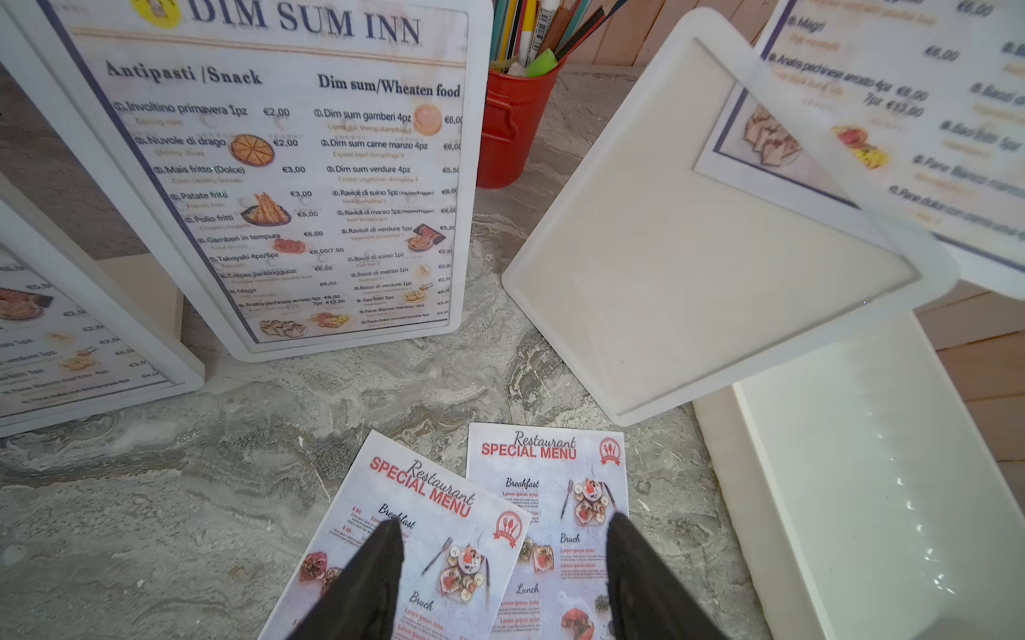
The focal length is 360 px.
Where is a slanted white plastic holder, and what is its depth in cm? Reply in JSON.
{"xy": [678, 285], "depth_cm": 22.0}
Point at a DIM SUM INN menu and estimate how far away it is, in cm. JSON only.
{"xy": [286, 112], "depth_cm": 14.9}
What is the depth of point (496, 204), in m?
0.356
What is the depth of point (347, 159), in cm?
17.1
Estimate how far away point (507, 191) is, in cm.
36.4
